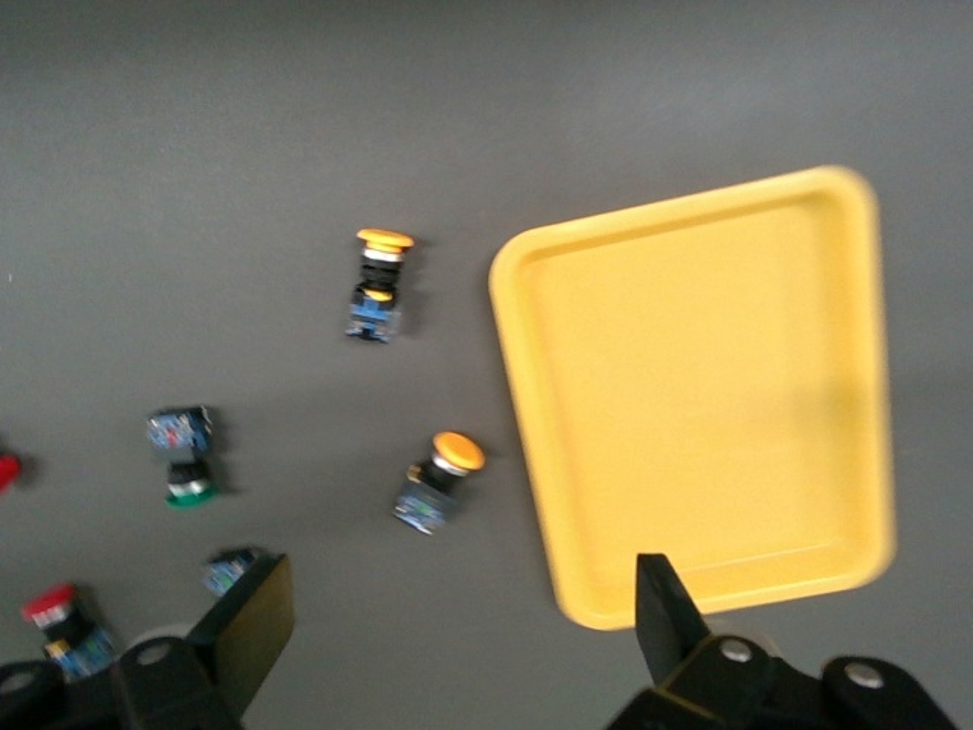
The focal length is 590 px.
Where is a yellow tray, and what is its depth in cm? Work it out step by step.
Pixel: (694, 341)
Opposite edges: (524, 444), (884, 367)
Size in the image = √((884 - 524)² + (444 - 367)²) = 368 px
True size ≈ 27.2 cm
Depth = focal length × true size / size in the image = 590 × 27.2 / 368 = 43.6 cm
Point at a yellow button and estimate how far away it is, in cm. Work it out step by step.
Pixel: (453, 447)
Opposite edges: (434, 438), (484, 463)
Size in the image = √((484 - 434)² + (463 - 438)²) = 56 px
True size ≈ 4.5 cm
Depth = focal length × true size / size in the image = 590 × 4.5 / 56 = 47.4 cm
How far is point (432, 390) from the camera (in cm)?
47.2
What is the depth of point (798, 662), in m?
0.527
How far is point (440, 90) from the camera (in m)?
0.414
